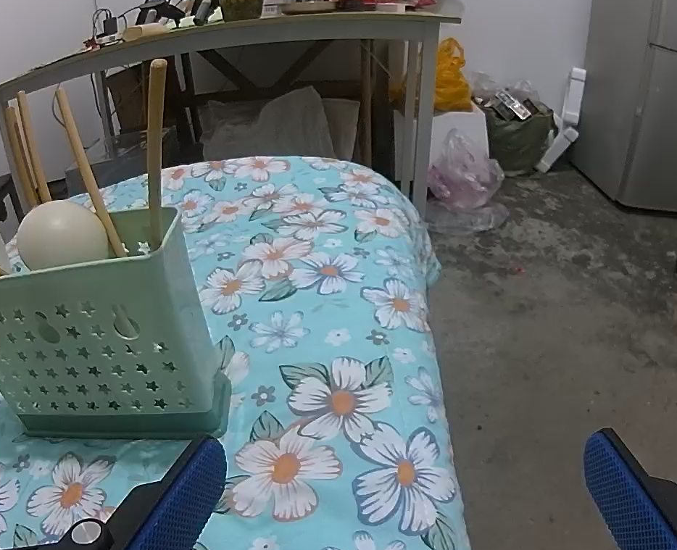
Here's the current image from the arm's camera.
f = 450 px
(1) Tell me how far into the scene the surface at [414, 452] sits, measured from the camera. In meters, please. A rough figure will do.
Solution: 0.26 meters, roughly.
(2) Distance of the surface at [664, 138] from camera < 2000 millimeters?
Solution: yep
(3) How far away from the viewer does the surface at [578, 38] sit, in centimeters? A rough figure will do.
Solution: The surface at [578, 38] sits about 174 centimeters away.
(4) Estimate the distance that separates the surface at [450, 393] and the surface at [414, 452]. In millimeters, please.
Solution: Straight line: 687 millimeters.
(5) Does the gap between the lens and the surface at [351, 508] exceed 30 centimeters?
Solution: nope
